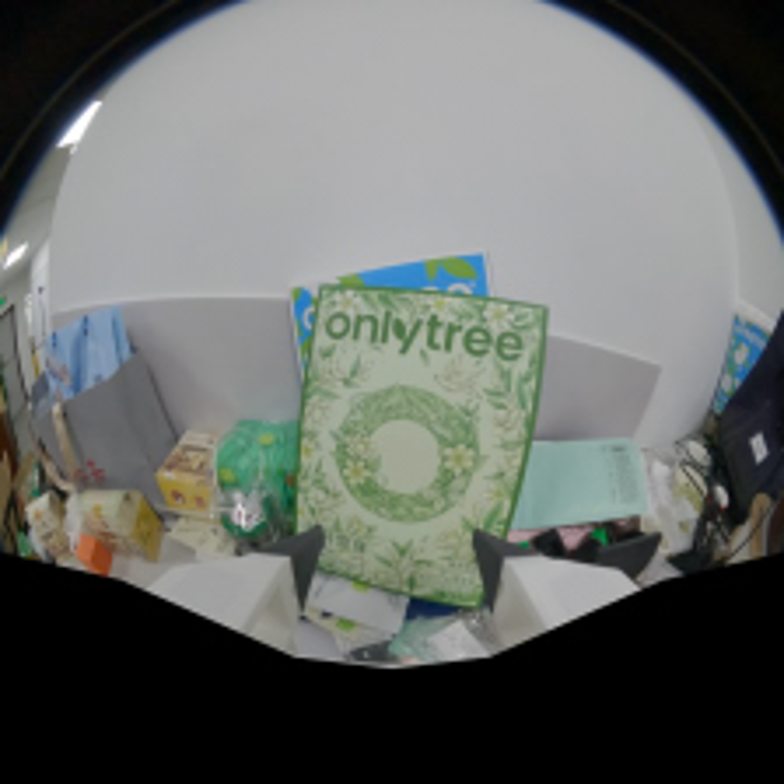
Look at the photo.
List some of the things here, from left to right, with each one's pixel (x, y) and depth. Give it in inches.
- yellow box: [187, 474], 12.1 in
- clear plastic bag: [460, 635], 8.6 in

